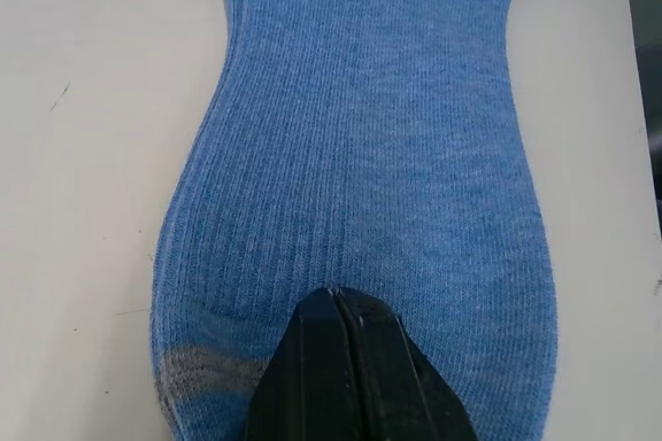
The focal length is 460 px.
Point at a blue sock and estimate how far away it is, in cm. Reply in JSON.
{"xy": [356, 161], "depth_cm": 10.8}
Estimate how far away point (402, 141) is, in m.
0.110
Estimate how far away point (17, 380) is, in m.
0.098
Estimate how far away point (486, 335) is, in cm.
9.1
